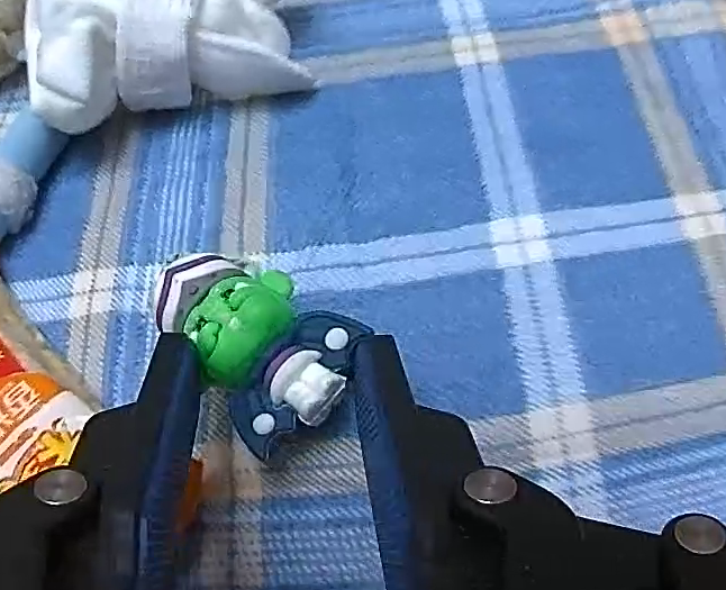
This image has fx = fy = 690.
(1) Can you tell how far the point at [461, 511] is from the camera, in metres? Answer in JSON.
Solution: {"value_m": 0.081}
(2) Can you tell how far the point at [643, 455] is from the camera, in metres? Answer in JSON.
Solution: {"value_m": 0.131}
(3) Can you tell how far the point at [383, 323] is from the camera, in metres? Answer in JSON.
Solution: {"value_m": 0.152}
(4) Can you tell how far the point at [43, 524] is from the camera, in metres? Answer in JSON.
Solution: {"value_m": 0.071}
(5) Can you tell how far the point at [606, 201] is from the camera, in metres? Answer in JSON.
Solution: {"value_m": 0.161}
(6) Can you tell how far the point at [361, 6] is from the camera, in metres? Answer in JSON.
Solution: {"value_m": 0.203}
